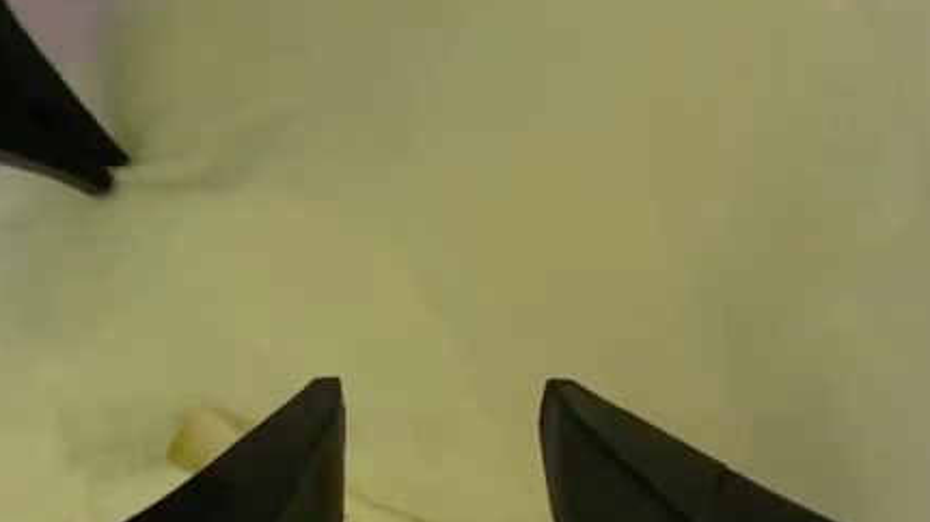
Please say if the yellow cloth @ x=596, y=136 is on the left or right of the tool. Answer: Right.
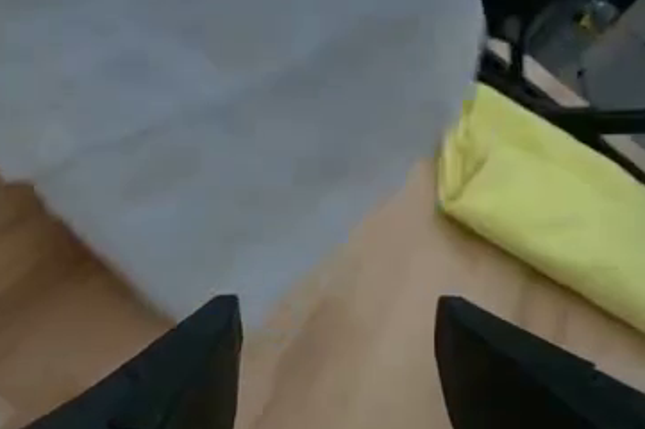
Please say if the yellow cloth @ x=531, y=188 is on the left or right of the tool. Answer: Right.
